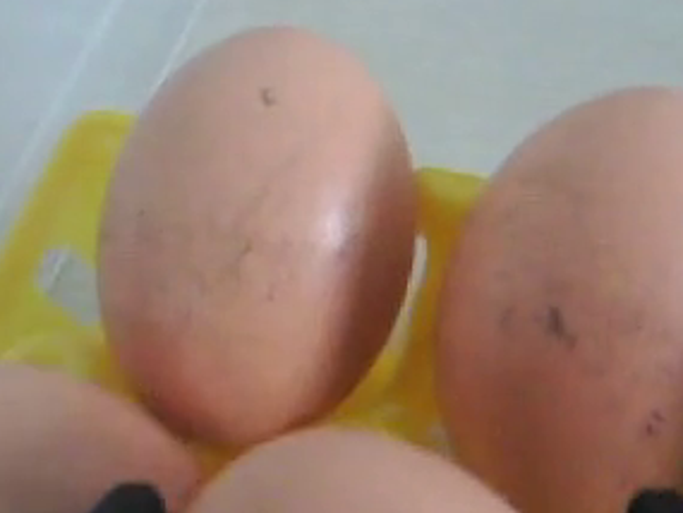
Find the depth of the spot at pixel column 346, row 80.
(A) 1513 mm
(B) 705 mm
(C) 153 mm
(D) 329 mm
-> C
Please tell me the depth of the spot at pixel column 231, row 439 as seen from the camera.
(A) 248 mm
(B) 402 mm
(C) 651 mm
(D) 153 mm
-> D
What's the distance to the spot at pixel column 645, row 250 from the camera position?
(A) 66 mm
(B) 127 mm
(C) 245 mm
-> B
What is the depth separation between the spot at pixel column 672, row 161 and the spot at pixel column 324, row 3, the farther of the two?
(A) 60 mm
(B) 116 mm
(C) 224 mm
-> B
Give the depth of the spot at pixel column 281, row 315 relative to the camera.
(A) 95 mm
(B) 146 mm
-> B
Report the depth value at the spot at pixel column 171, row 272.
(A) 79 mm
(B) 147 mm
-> B
